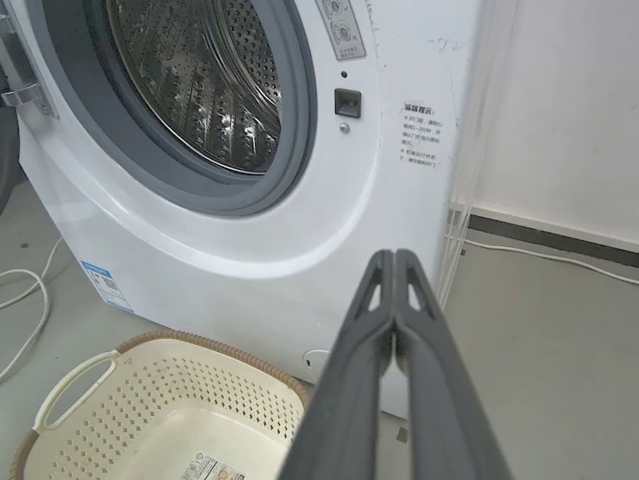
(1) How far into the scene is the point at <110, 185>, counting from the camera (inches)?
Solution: roughly 22.0in
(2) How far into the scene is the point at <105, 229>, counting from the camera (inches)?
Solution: roughly 23.6in
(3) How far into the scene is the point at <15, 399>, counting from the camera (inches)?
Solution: roughly 27.0in
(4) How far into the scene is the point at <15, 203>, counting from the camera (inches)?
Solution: roughly 45.5in
